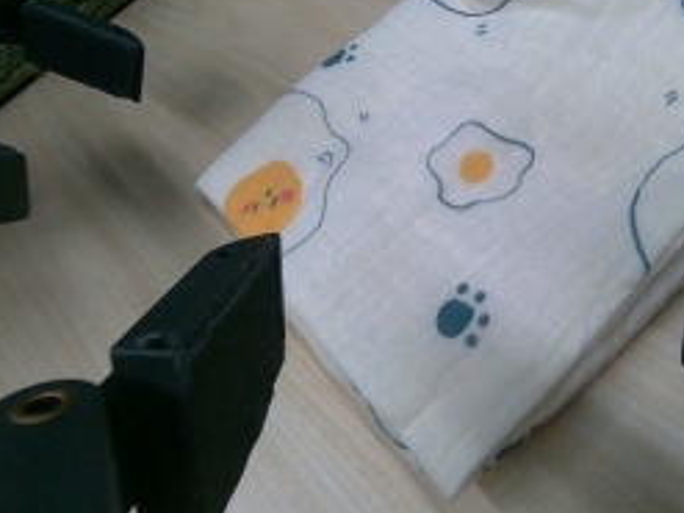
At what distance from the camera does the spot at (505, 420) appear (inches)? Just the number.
5.2

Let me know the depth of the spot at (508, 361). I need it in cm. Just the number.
13.9

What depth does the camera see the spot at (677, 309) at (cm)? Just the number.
14.2

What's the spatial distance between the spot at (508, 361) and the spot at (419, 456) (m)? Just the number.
0.029

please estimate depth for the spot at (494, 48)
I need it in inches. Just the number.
7.5

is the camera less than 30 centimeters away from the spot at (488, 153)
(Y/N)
Y

